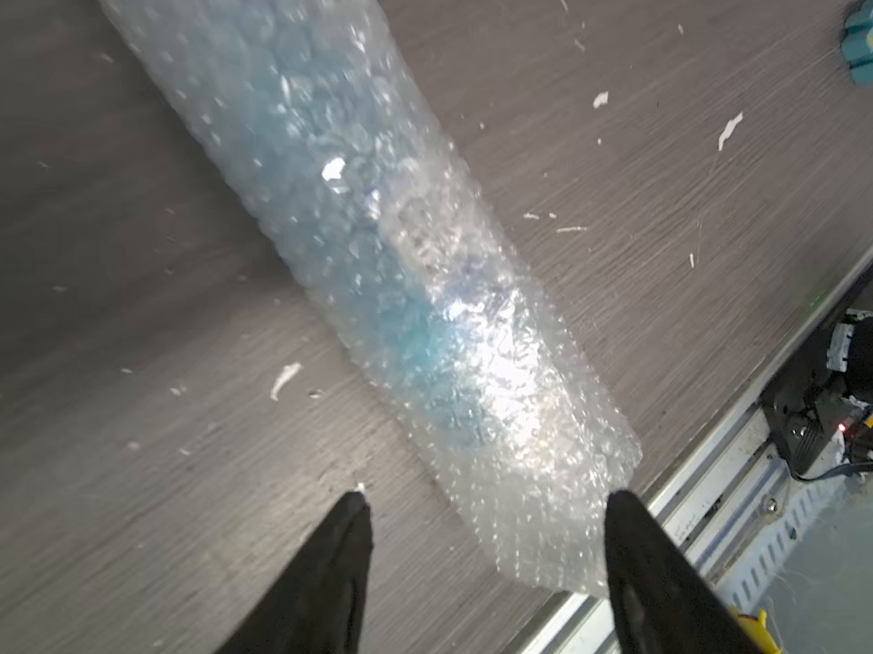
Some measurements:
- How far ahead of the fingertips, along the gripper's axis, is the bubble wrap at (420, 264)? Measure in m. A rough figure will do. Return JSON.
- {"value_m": 0.07}
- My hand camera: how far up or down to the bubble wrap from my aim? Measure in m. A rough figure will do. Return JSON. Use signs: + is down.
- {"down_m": -0.02}
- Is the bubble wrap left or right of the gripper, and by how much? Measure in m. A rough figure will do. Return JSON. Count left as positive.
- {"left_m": 0.02}
